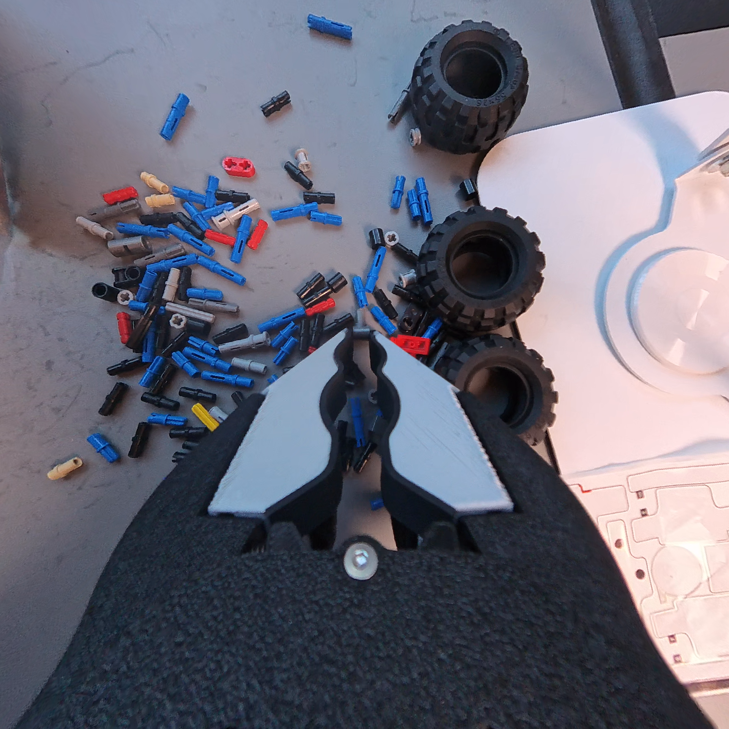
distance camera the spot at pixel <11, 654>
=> 13.7 centimetres
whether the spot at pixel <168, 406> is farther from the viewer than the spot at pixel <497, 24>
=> no
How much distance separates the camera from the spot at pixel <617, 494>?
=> 14.9 centimetres
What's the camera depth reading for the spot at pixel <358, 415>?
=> 14.7 centimetres
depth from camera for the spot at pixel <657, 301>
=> 15.0 centimetres
